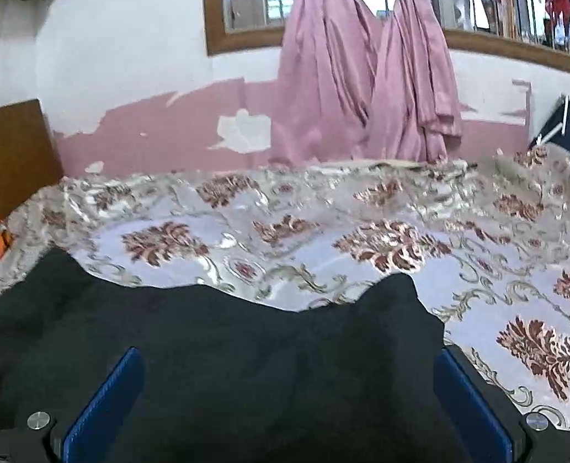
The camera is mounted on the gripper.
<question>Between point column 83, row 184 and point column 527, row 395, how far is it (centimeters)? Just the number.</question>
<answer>146.7</answer>
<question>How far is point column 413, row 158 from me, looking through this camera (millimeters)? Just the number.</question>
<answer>1138</answer>
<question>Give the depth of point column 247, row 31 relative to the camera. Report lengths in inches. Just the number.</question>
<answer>46.1</answer>
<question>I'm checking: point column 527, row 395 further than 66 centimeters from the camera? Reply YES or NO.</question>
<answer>NO.</answer>
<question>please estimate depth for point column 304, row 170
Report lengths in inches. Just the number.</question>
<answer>45.7</answer>
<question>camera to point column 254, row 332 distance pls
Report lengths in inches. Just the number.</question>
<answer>11.0</answer>
